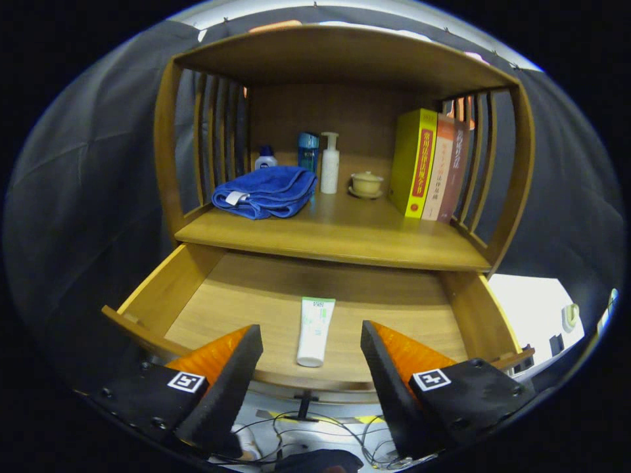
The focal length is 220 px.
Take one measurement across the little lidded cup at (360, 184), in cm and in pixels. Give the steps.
Real span ≈ 9.4 cm
Opposite edges: (348, 184), (382, 186)
Span in pixels = √((382 - 348)² + (186 - 184)²) = 34 px
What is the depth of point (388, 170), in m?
0.590
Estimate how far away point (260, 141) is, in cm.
58.4
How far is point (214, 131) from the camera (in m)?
0.390
